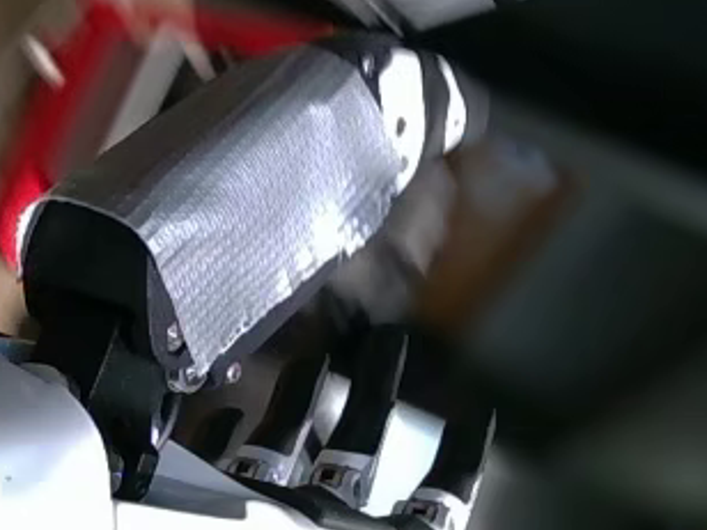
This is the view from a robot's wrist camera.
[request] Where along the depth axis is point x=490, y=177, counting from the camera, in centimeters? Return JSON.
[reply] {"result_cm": 395.7}
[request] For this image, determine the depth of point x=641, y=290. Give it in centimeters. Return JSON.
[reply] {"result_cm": 384.6}
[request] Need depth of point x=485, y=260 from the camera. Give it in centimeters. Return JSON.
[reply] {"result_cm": 428.5}
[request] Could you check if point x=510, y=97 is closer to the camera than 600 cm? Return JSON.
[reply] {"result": true}
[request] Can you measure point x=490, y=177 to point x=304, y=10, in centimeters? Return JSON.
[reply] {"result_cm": 119.5}
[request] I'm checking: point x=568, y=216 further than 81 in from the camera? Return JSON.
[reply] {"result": true}
